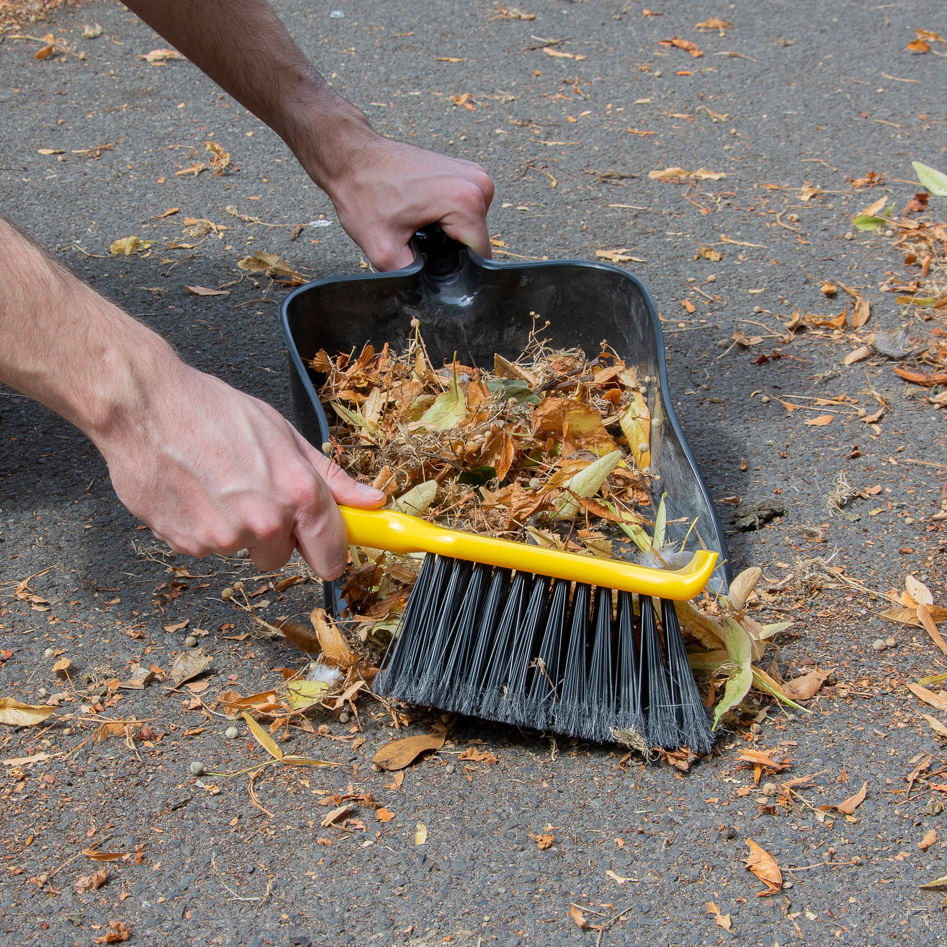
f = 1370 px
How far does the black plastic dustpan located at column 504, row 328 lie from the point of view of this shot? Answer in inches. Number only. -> 42.7
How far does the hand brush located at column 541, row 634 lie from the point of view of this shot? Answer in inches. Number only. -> 32.4
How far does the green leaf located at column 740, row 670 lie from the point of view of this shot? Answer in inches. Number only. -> 32.0
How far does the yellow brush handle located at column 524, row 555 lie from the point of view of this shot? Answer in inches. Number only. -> 31.2
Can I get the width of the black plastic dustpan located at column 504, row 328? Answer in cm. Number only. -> 29.9
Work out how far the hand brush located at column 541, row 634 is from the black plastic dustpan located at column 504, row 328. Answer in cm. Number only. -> 33.8
